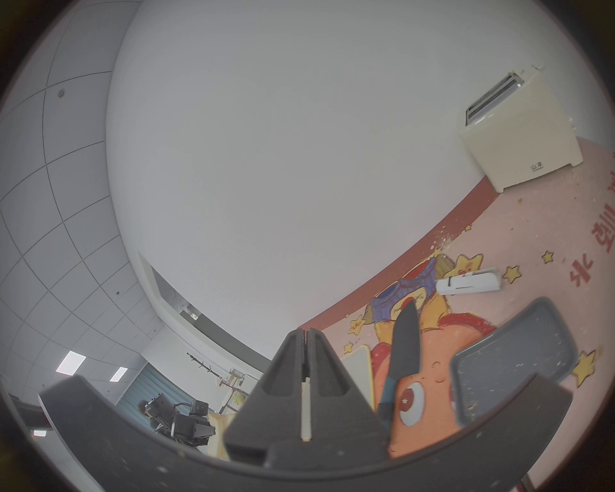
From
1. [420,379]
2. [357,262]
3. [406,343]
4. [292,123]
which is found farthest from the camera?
[357,262]

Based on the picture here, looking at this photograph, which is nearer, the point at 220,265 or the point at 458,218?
the point at 458,218

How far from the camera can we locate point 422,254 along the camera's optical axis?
36.8cm

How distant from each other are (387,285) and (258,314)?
746 mm

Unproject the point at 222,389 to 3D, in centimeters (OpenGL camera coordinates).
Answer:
(-161.5, -273.5, -234.5)

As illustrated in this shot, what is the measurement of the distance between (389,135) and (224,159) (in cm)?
47.5

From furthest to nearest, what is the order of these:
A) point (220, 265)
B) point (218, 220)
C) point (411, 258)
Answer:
point (220, 265)
point (218, 220)
point (411, 258)

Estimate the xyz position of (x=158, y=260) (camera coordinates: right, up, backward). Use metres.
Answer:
(-1.211, -0.115, -1.073)

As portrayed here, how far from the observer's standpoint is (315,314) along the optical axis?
72.3 centimetres

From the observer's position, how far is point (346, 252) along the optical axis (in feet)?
1.660

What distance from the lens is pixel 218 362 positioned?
8.631 ft

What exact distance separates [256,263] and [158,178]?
642mm

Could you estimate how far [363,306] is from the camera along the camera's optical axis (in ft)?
1.523

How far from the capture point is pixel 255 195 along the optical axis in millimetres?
500

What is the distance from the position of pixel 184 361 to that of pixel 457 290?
5.046 m

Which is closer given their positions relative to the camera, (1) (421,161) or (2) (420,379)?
(2) (420,379)

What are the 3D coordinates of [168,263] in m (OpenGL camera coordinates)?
(-1.032, -0.129, -1.020)

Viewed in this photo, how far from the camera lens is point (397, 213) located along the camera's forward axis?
0.394 metres

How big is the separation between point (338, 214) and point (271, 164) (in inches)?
9.18

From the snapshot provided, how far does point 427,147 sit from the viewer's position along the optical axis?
0.289 metres

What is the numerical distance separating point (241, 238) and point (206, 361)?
13.923 ft

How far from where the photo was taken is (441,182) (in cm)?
31.6

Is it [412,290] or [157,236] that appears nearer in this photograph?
[412,290]
